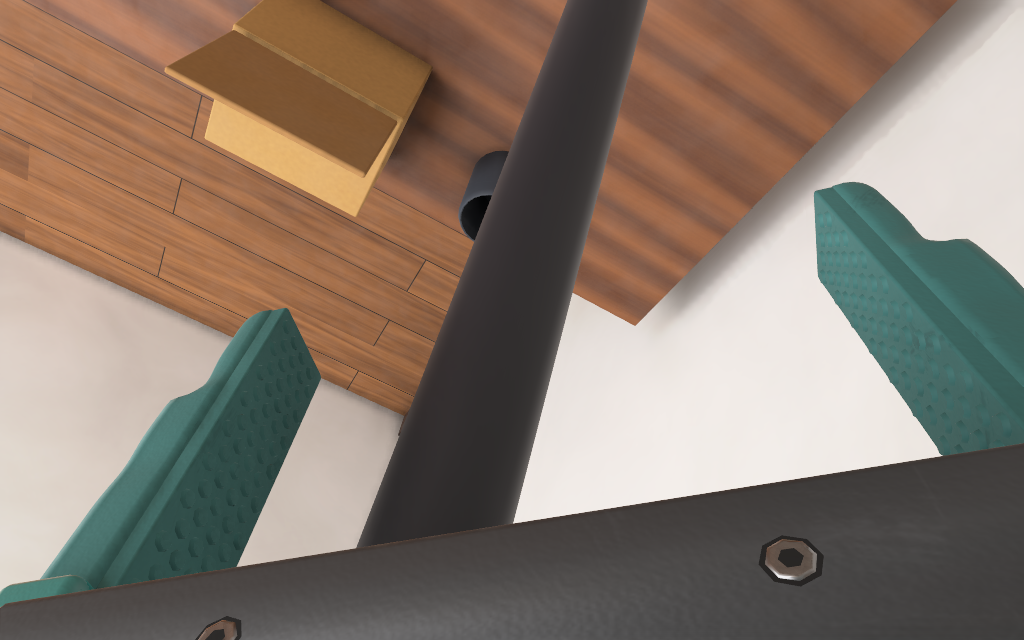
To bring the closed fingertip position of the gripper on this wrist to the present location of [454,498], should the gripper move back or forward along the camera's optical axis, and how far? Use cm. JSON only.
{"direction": "back", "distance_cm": 2.2}

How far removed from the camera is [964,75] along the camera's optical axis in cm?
60.4

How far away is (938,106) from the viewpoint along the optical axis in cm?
61.6

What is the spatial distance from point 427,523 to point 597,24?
168 millimetres

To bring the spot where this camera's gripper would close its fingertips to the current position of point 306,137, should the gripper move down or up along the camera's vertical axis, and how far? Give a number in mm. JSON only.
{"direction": "up", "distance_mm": 120}

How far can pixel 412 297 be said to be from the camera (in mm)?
1951

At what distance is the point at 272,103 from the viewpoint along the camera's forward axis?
50.3 centimetres

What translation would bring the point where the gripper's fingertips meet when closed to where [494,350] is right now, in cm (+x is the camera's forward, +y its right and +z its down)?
(-0.2, -1.1, 1.2)

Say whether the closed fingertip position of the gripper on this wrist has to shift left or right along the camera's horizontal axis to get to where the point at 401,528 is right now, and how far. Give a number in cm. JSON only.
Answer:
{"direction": "left", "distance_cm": 2.7}

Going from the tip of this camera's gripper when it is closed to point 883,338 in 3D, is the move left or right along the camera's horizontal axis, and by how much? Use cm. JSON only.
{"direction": "right", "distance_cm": 5.3}

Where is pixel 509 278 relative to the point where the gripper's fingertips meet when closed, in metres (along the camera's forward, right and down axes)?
(0.009, -0.008, -0.003)

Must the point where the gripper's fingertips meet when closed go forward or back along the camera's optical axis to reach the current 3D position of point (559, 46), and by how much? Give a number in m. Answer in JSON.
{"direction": "forward", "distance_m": 0.069}

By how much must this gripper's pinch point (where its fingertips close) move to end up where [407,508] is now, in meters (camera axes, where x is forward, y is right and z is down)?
(-0.023, -0.026, 0.040)

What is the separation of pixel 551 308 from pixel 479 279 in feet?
0.058

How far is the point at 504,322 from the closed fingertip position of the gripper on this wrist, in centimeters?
1.1

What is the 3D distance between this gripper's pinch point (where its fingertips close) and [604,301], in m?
0.697

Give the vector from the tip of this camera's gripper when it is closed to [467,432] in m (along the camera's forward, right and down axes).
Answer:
(-0.014, -0.016, 0.028)

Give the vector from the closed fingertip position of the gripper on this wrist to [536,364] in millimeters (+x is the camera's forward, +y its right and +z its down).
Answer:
(1, -2, 16)

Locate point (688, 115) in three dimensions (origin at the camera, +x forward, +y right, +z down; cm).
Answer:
(67.3, 16.7, -19.3)
